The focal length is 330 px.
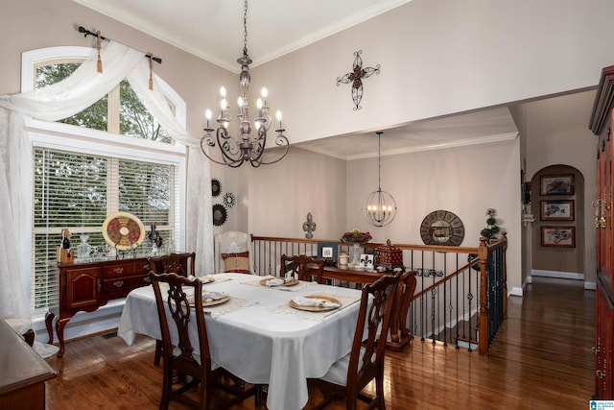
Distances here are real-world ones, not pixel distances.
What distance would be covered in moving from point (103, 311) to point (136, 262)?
781 mm

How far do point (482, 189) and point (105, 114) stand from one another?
6.11m

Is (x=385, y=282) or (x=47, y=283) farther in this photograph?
(x=47, y=283)

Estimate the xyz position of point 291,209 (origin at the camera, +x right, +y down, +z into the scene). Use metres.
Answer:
(-0.31, 0.09, 6.35)

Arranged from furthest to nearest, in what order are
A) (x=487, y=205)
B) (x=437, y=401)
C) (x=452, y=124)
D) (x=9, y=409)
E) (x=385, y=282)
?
(x=487, y=205)
(x=452, y=124)
(x=437, y=401)
(x=385, y=282)
(x=9, y=409)

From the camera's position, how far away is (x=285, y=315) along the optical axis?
203 centimetres

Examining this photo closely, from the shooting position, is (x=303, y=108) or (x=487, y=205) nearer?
(x=303, y=108)

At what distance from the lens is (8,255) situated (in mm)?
2977

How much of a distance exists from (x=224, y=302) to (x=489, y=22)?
3.46m

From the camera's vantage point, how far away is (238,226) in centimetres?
537

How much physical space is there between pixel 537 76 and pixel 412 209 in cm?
427

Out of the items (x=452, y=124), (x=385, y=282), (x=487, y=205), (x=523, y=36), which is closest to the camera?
(x=385, y=282)

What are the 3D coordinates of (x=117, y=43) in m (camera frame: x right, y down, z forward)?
(-2.23, -1.90, 3.88)

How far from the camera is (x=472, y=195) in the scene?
6223 mm

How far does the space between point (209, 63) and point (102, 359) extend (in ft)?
13.3

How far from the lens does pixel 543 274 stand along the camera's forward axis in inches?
301

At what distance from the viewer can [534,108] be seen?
6.96 m

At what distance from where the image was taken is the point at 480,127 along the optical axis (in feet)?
17.3

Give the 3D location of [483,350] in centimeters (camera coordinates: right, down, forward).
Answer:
(172, 143, 322)

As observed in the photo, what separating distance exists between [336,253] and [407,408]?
200 centimetres

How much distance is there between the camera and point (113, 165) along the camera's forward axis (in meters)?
3.96

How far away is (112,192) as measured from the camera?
3.95 m

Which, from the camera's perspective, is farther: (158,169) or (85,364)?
(158,169)
